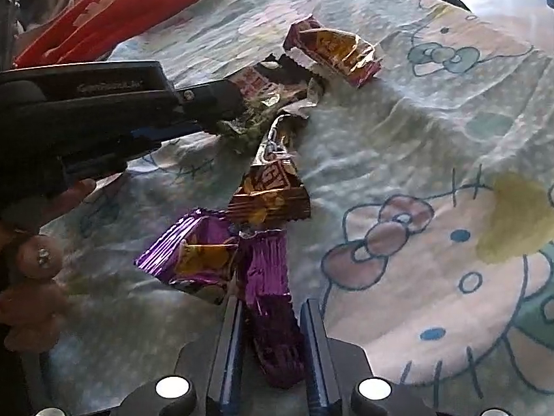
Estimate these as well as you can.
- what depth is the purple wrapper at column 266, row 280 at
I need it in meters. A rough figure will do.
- 0.11 m
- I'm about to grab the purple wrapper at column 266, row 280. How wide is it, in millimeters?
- 12 mm
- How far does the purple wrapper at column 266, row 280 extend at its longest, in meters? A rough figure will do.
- 0.05 m
